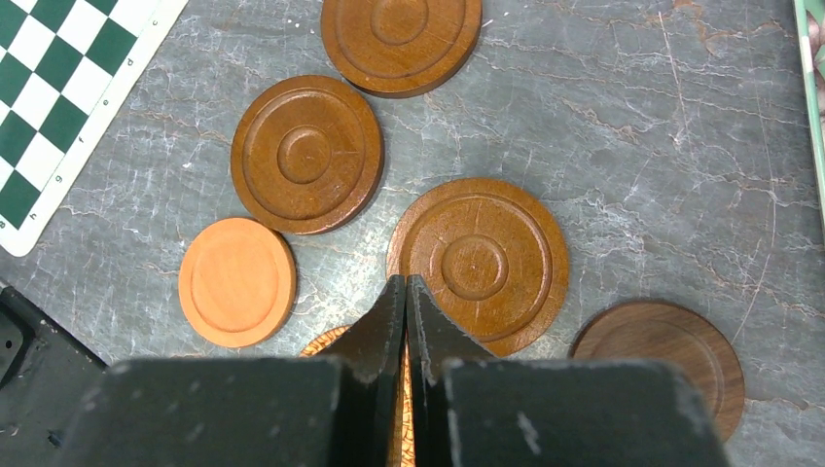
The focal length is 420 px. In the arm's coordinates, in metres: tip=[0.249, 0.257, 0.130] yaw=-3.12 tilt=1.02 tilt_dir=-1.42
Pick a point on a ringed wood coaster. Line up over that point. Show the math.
Ringed wood coaster: pixel (477, 237)
Going straight down, the gripper lands at: (446, 284)
Error right in the picture ≈ 0.020 m
Error up in the picture ≈ 0.029 m
Picture right, in the arm's axes = (cos(yaw), sin(yaw)) = (cos(-3.12), sin(-3.12)) = (-1.000, -0.022)
Picture up, in the arm's axes = (-sin(yaw), cos(yaw)) = (0.022, -1.000)
Move = error right * picture right + error up * picture up = 0.020 * (-1.000, -0.022) + 0.029 * (0.022, -1.000) = (-0.019, -0.029) m
Target = tip + move = (0.249, 0.257) + (-0.019, -0.029) = (0.230, 0.228) m
Distance to move = sqrt((-0.019)^2 + (-0.029)^2) = 0.035 m
Lined up before moving (within 0.02 m)? 0.035 >= 0.02, so no
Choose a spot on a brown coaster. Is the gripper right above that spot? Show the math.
Brown coaster: pixel (307, 145)
Going straight down, the gripper lands at: (446, 284)
Error right in the picture ≈ -0.094 m
Error up in the picture ≈ 0.094 m
Picture right, in the arm's axes = (cos(yaw), sin(yaw)) = (cos(-3.12), sin(-3.12)) = (-1.000, -0.022)
Picture up, in the arm's axes = (-sin(yaw), cos(yaw)) = (0.022, -1.000)
Move = error right * picture right + error up * picture up = -0.094 * (-1.000, -0.022) + 0.094 * (0.022, -1.000) = (0.096, -0.092) m
Target = tip + move = (0.249, 0.257) + (0.096, -0.092) = (0.345, 0.165) m
Distance to move = sqrt(0.096^2 + (-0.092)^2) = 0.133 m
Lined up (within 0.02 m)? 0.133 >= 0.02, so no
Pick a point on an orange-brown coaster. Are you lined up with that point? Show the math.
Orange-brown coaster: pixel (235, 281)
Going straight down, the gripper lands at: (446, 284)
Error right in the picture ≈ -0.147 m
Error up in the picture ≈ 0.002 m
Picture right, in the arm's axes = (cos(yaw), sin(yaw)) = (cos(-3.12), sin(-3.12)) = (-1.000, -0.022)
Picture up, in the arm's axes = (-sin(yaw), cos(yaw)) = (0.022, -1.000)
Move = error right * picture right + error up * picture up = -0.147 * (-1.000, -0.022) + 0.002 * (0.022, -1.000) = (0.147, 0.001) m
Target = tip + move = (0.249, 0.257) + (0.147, 0.001) = (0.396, 0.258) m
Distance to move = sqrt(0.147^2 + 0.001^2) = 0.147 m
Lined up (within 0.02 m)? 0.147 >= 0.02, so no
